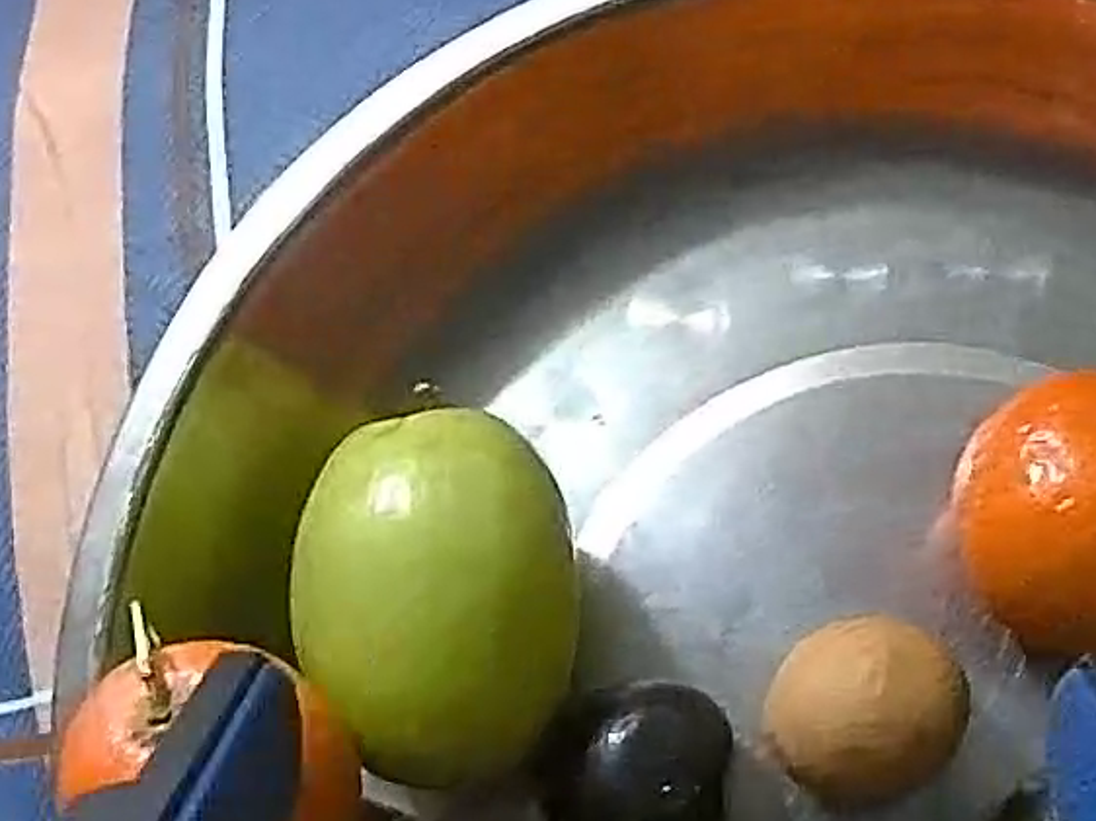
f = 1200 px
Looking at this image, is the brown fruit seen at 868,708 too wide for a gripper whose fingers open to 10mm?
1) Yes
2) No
1) Yes
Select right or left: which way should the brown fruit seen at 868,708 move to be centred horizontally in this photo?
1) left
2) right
1) left
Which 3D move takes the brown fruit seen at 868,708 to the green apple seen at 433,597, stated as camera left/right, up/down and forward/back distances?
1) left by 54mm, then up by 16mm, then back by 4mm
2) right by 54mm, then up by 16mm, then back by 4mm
1) left by 54mm, then up by 16mm, then back by 4mm
